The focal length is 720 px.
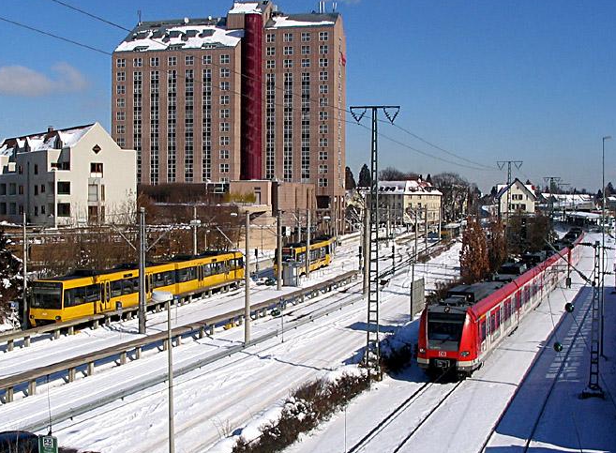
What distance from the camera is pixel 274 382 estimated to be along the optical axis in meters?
18.5

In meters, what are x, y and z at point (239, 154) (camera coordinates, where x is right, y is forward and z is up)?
(-7.39, 77.17, 7.80)

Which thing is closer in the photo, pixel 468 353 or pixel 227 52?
pixel 468 353

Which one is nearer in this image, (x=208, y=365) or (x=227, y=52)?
(x=208, y=365)

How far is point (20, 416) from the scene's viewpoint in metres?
15.6

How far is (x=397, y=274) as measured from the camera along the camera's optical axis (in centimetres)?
4524

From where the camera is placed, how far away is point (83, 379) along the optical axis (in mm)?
18842

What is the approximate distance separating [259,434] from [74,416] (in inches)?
175

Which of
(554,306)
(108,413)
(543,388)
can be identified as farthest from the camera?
(554,306)

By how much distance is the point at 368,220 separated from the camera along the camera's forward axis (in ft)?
94.3

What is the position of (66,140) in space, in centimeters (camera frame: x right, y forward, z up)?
(-1785, 5267, 637)

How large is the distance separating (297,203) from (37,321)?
48584mm

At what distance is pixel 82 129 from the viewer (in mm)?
52496

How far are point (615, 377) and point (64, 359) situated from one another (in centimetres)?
1547

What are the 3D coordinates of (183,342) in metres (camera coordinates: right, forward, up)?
(-4.07, 23.50, -3.79)

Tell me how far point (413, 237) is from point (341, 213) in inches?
467

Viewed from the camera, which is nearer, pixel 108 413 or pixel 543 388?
pixel 108 413

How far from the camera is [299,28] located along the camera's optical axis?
3003 inches

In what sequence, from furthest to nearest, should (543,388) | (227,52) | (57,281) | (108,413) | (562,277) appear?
1. (227,52)
2. (562,277)
3. (57,281)
4. (543,388)
5. (108,413)

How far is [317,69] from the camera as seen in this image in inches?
3008

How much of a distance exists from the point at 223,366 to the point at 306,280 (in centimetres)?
2089

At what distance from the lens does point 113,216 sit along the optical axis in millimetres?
48736

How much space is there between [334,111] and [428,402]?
60.3 metres
